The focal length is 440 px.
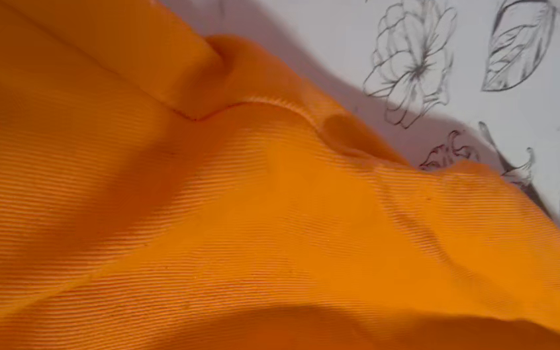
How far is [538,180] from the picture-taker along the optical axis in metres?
0.28

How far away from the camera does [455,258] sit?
216 mm

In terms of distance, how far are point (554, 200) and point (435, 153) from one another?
0.376 feet

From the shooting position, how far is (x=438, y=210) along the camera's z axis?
20.0cm

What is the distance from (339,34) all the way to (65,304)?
0.494 feet

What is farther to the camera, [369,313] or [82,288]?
[369,313]

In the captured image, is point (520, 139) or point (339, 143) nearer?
point (339, 143)

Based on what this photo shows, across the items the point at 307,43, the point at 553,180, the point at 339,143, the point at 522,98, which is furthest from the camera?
the point at 553,180

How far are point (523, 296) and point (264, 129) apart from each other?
198 millimetres

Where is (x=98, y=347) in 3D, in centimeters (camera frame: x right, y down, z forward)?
(-6.4, 5.7, 15.1)

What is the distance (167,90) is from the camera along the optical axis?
0.15 m

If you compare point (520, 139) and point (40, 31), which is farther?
point (520, 139)

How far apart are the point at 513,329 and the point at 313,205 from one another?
0.17 meters

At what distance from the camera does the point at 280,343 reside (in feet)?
0.59

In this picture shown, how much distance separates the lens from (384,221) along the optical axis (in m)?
0.19

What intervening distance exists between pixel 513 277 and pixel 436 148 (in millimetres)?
82

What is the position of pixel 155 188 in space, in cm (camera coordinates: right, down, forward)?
(-4.0, 0.5, 14.6)

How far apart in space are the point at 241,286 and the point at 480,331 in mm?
155

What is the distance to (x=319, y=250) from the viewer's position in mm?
183

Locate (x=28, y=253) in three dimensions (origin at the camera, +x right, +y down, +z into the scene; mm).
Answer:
(-74, 22, 131)

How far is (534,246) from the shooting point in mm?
241

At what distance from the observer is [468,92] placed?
9.64 inches

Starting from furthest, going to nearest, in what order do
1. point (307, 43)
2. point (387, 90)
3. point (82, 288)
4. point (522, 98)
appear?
point (522, 98)
point (387, 90)
point (307, 43)
point (82, 288)
